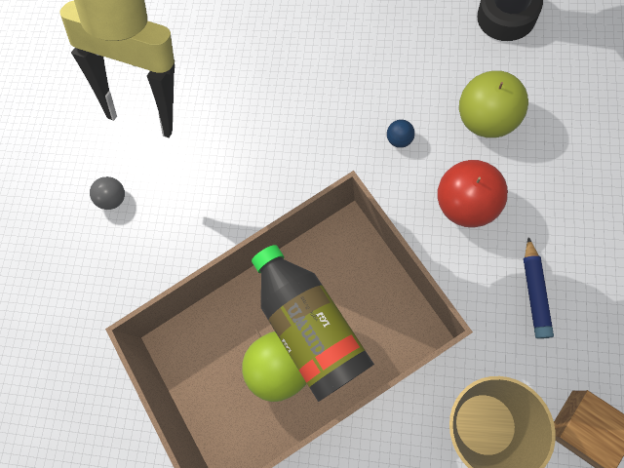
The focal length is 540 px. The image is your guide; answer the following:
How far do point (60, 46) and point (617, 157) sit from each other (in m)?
0.728

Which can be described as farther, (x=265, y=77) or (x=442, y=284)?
(x=265, y=77)

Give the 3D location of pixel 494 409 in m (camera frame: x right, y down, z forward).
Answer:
(0.185, 0.178, 0.545)

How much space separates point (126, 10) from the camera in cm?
41.1

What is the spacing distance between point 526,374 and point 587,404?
0.066 m

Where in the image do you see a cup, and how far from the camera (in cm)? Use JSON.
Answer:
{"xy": [501, 425], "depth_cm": 54.0}

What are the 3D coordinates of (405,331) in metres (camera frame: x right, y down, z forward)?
(0.100, 0.105, 0.578)

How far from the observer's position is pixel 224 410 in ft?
1.887

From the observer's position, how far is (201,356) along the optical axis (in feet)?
1.952

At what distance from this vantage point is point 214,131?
67.8 cm

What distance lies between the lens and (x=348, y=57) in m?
0.688

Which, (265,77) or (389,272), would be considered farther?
(265,77)

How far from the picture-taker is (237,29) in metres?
0.719

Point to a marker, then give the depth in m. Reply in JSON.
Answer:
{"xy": [537, 292], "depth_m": 0.560}

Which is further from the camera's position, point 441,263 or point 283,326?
point 441,263

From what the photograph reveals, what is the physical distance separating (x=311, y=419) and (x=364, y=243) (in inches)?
7.85

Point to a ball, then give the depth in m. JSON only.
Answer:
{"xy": [401, 134], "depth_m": 0.615}

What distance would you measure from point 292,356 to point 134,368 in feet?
0.547

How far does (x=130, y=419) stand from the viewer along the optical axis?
0.587 m

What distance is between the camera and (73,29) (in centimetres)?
44.7
